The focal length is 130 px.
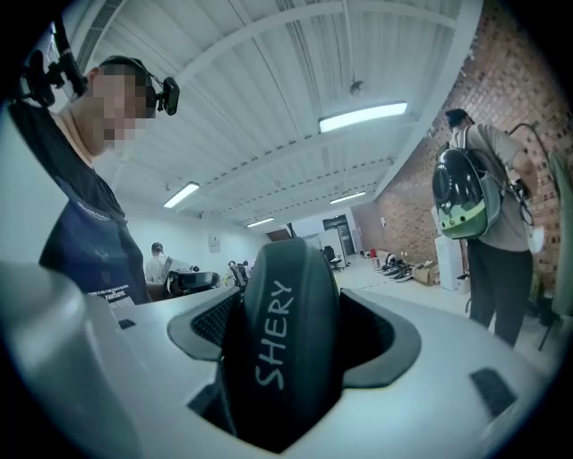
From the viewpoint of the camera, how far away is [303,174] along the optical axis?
10.494 ft

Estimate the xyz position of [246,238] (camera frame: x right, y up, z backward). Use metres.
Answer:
(-1.824, -0.553, -5.712)

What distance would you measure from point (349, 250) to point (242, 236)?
660.6 centimetres

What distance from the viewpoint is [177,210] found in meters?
3.063

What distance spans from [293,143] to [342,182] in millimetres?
2442

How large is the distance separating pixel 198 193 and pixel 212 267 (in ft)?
7.550

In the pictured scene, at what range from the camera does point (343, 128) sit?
1850 millimetres

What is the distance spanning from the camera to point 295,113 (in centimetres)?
154.8

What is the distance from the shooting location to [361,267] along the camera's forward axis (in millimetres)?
4905

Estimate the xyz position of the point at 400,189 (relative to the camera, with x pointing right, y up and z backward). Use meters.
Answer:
(2.841, 0.928, -2.795)

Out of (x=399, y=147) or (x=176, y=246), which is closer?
(x=399, y=147)

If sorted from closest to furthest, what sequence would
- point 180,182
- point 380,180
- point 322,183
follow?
point 180,182 → point 322,183 → point 380,180

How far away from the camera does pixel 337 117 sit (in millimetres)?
1248

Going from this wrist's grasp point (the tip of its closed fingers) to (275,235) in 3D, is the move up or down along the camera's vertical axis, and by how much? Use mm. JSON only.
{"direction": "down", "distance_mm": 440}

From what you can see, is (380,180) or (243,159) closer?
(243,159)

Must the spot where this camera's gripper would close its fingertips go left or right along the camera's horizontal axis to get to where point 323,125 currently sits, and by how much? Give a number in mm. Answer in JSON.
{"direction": "right", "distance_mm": 414}

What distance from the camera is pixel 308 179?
349.3 centimetres

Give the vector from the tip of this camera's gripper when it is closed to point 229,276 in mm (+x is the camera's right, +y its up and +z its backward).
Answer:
(-1761, -1457, -3621)

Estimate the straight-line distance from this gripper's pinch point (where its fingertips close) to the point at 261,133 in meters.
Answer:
2.268

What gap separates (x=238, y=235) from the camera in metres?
5.299

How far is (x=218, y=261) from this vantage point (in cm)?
406.6

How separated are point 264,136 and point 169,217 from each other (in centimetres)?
328.7

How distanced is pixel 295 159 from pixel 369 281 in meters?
3.534

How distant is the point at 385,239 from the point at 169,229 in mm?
7081

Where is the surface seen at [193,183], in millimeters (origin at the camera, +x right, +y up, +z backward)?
(-1587, 717, -1939)

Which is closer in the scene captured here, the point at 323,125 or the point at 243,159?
the point at 323,125

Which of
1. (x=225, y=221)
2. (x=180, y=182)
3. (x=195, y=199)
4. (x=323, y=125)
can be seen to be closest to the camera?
(x=323, y=125)
